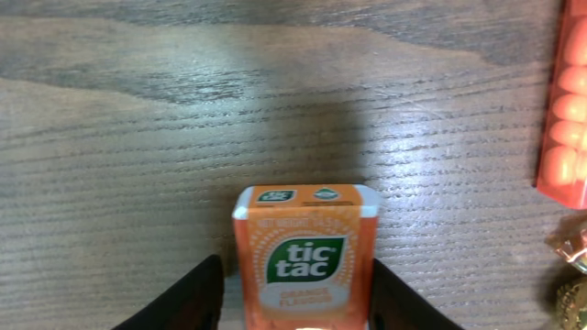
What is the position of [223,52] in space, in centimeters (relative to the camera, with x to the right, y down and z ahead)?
(-1.7, -3.0, 7.8)

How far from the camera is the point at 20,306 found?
0.104 meters

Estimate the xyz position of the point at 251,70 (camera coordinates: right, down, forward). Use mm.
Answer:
(-9, -26, 79)

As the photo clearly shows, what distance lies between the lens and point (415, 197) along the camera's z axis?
9.0 centimetres

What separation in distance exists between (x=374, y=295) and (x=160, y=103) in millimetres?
76

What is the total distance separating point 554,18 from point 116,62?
0.114 m

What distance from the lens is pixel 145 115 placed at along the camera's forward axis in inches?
3.28

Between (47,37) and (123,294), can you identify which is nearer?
(47,37)

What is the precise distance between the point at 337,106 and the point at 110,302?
10.2cm

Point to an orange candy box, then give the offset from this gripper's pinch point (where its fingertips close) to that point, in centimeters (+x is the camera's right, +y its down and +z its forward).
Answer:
(304,257), offset (0.4, -1.2, -1.8)

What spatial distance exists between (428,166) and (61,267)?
0.402 ft

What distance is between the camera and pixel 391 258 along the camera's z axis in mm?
96

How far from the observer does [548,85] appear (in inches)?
3.14

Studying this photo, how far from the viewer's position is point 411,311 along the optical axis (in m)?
0.063

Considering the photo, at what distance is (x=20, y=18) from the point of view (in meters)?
0.076

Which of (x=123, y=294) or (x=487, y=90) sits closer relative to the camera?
(x=487, y=90)

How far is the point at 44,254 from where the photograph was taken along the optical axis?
0.097m
